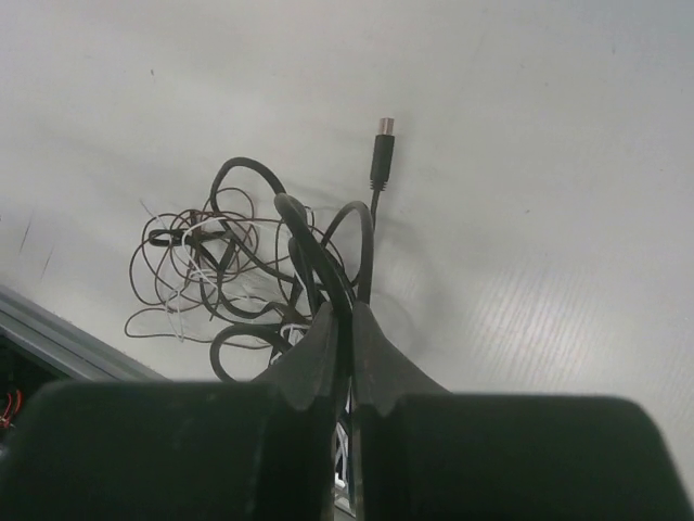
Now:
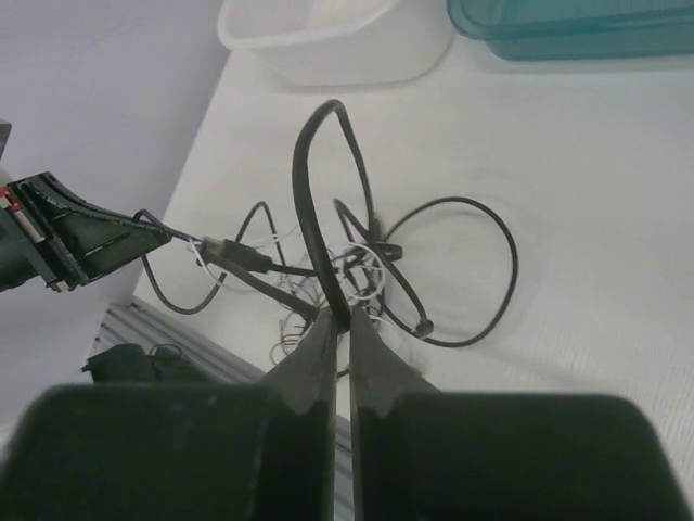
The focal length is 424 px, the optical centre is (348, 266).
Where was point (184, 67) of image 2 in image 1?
out of view
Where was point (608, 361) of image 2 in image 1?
[605, 372]
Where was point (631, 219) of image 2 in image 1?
[654, 188]
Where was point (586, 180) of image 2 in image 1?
[602, 125]
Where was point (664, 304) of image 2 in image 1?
[680, 304]
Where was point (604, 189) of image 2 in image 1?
[625, 141]
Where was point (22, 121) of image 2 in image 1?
out of view
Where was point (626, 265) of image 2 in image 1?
[640, 249]
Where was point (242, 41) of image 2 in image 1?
out of view
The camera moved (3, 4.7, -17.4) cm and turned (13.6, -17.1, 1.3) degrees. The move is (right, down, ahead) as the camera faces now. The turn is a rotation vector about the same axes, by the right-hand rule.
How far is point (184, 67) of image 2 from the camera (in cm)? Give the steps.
In image 1: out of view, so can't triangulate
Estimated depth: about 85.1 cm
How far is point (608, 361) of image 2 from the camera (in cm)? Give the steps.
In image 1: (605, 372)
Lens distortion: small
With the camera's turn undone = (605, 372) rotated by (-13.6, 17.1, -1.3) degrees = (879, 533)
Disparity in x = 879 - 608 = 271 px
Pixels from centre = 879 - 348 = 531 px
Depth = (focal length * move right - pixels from centre * move ahead) / disparity = (424 * 3 - 531 * (-17.4)) / 271 = (1272 - (-9239.4)) / 271 = 10511.4 / 271 = 38.8 cm
